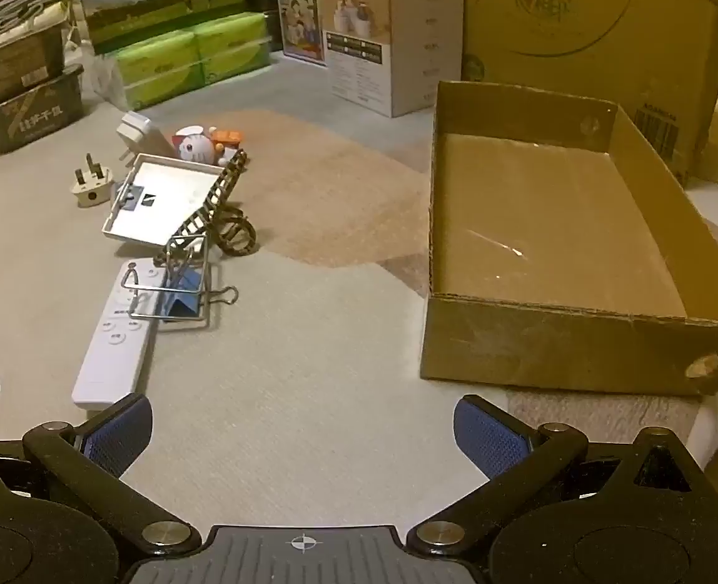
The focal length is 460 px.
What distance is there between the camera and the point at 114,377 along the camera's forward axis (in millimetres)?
246

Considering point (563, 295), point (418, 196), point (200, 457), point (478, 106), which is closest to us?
point (200, 457)

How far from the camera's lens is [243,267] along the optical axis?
342mm

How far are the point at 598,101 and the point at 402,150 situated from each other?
0.233 metres

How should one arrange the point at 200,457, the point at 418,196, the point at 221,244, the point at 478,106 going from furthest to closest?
the point at 478,106, the point at 418,196, the point at 221,244, the point at 200,457

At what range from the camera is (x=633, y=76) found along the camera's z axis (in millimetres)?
401

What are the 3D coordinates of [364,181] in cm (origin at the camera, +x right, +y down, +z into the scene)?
(0.6, -10.2, 42.8)

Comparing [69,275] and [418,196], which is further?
[418,196]

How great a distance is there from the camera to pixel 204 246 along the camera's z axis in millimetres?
348

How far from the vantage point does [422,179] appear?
1.409 feet

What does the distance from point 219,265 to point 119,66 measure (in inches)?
16.78

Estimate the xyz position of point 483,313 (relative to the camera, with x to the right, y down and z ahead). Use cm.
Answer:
(6.1, 1.1, 22.5)

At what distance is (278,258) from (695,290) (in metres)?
0.324

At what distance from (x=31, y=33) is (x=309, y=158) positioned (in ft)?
1.578

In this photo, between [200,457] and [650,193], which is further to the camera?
[650,193]

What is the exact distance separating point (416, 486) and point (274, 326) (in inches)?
5.43

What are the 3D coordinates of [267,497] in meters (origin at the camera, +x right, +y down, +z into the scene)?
(-0.044, 0.104, 0.217)

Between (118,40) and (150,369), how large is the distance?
577 millimetres

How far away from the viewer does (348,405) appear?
25.8cm

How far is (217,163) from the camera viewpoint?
436mm

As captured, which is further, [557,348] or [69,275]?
[69,275]

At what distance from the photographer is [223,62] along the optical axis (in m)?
0.655

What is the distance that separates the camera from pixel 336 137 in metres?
0.500
